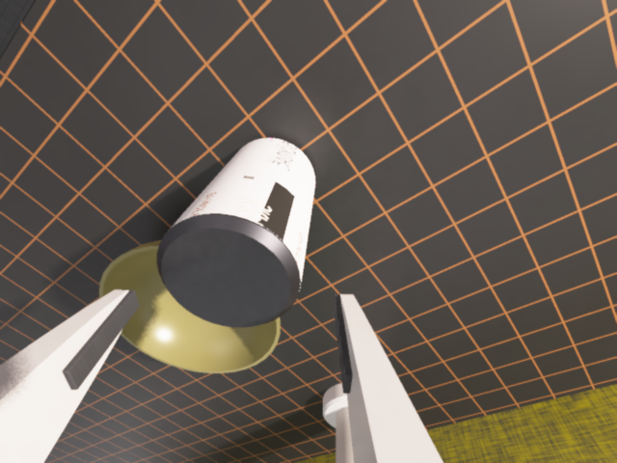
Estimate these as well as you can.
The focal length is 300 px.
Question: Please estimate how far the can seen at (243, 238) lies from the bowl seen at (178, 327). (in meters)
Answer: Best guess: 0.239 meters.

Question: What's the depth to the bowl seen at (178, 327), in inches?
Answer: That's 12.2 inches.

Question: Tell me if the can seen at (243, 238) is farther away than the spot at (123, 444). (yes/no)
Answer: No.

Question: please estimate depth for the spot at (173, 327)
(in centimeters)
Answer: Estimated at 30.8 centimeters.

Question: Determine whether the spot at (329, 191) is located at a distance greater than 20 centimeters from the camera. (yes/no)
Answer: Yes.

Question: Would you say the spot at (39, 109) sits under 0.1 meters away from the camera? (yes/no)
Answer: No.

